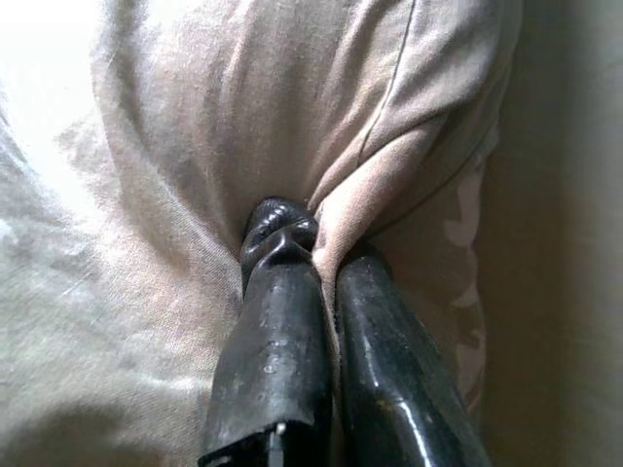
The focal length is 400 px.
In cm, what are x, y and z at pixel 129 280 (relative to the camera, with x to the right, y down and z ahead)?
(-4.4, 1.2, 9.3)

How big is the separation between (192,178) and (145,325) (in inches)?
1.42

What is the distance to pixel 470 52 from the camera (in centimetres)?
8.9

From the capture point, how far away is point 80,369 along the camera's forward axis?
0.282ft

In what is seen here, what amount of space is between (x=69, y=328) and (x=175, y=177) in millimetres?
43

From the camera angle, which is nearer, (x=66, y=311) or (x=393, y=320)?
(x=393, y=320)

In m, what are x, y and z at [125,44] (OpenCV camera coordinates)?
(-0.043, -0.043, 0.090)

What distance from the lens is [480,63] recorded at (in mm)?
90

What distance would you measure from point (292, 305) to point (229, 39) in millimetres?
61

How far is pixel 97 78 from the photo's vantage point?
91mm

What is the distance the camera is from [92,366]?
0.087 metres

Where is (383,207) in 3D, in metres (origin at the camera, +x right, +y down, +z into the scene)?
(0.016, -0.005, 0.090)

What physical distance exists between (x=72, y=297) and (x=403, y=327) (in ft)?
0.259

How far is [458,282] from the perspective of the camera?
125 millimetres

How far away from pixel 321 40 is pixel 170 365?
8.1 centimetres

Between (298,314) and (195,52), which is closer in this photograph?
(298,314)

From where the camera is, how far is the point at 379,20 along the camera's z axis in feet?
0.284

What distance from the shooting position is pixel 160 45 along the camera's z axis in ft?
0.292

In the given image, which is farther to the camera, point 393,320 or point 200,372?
point 200,372

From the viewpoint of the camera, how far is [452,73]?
0.088m
